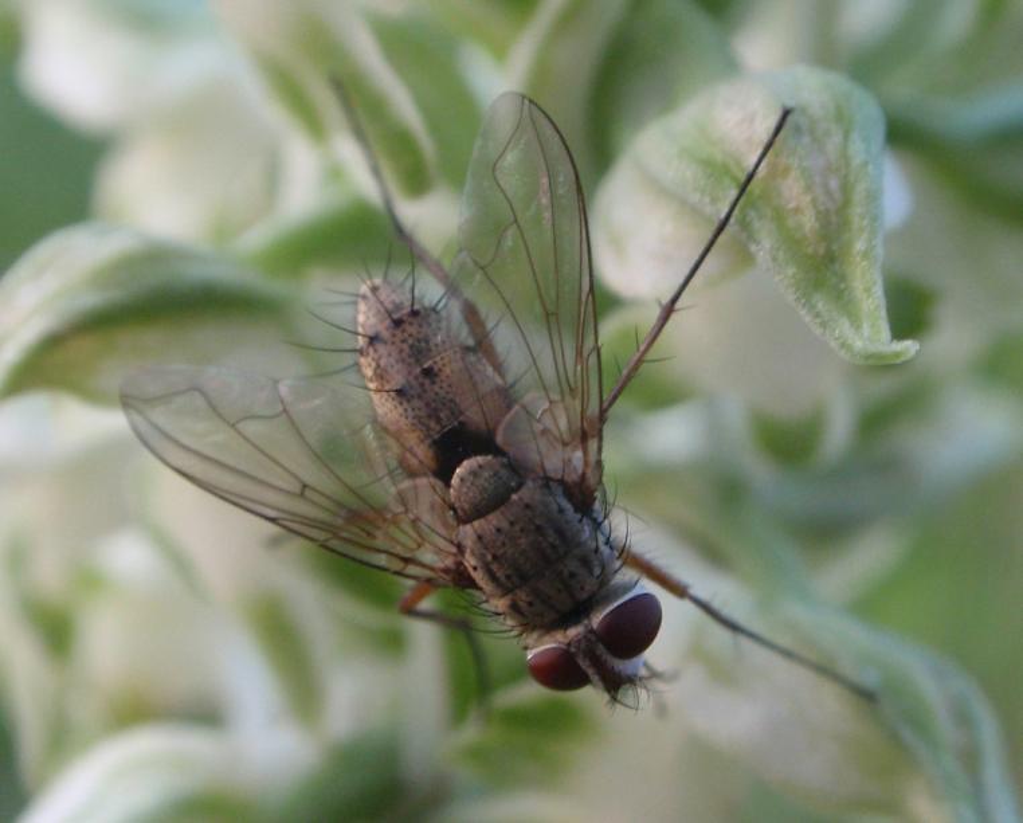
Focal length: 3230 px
What's the camera's distance to the tachinid fly at column 461, row 422? Give it in millimeters.
~59 mm
The point at column 682, row 669 from the tachinid fly at column 461, row 422, distance? Give it in millimeters.
~6 mm
What is the distance between the camera and the point at column 682, row 669? Give it in millimeters.
~60 mm
distance from camera to the point at column 528, row 212? Give it in millimeters.
~57 mm
How far off is the point at column 265, row 569 from whoever took this picture? Give it in millimeters.
~64 mm
How far would I have to move to get from the point at column 528, row 212 to the point at column 800, row 175 in a straight line? Give it in millimeters.
~6 mm
